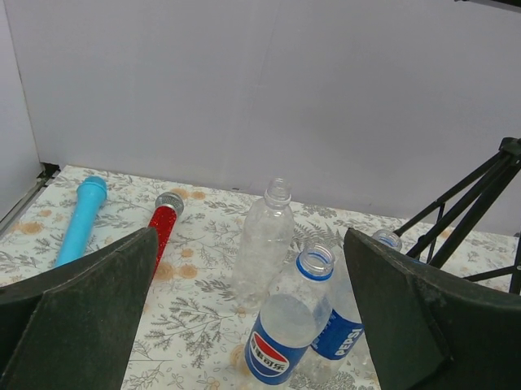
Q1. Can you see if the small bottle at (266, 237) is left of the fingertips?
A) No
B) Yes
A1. A) No

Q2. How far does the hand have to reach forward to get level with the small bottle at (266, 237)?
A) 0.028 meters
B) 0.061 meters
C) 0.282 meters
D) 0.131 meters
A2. D) 0.131 meters

